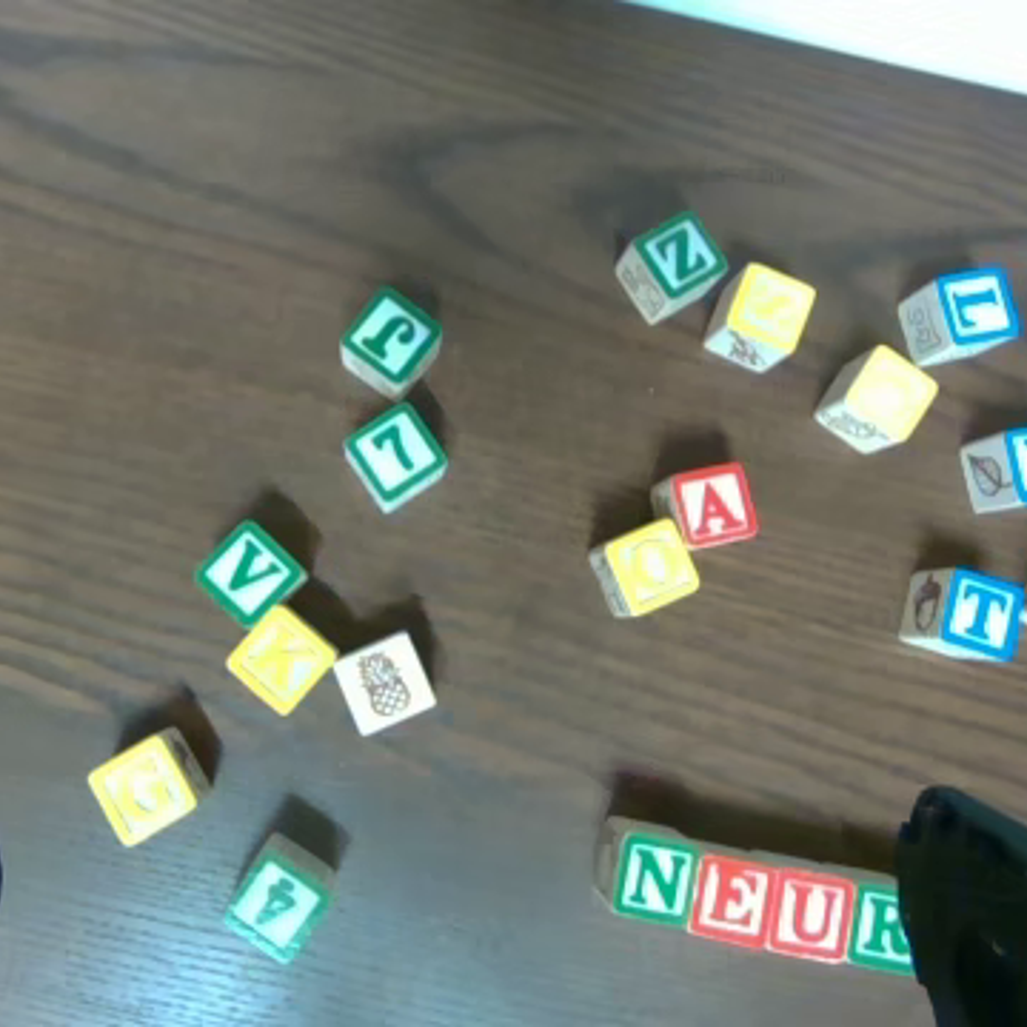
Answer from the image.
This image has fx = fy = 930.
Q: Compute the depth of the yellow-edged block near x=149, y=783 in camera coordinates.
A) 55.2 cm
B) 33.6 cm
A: B)
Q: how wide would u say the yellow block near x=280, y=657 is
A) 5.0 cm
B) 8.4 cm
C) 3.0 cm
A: C)
